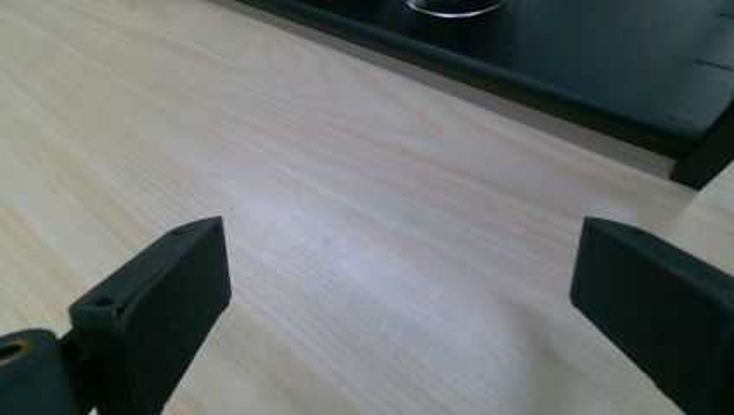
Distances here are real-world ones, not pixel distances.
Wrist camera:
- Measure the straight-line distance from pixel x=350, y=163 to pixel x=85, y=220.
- 11.3 cm
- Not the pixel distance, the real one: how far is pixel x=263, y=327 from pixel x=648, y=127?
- 15.3 cm
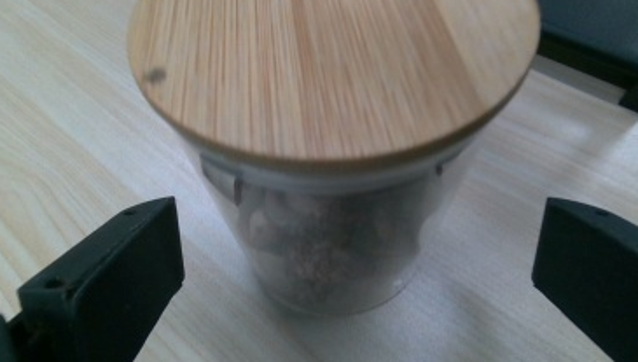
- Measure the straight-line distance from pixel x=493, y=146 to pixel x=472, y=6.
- 10.4 cm
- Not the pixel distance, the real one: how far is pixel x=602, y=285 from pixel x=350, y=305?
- 6.2 cm
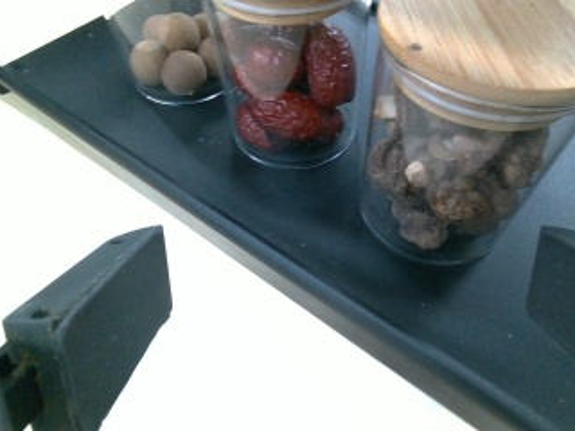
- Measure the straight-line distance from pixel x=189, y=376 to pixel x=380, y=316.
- 7.2 cm
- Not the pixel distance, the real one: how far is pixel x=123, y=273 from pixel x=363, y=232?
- 11.0 cm
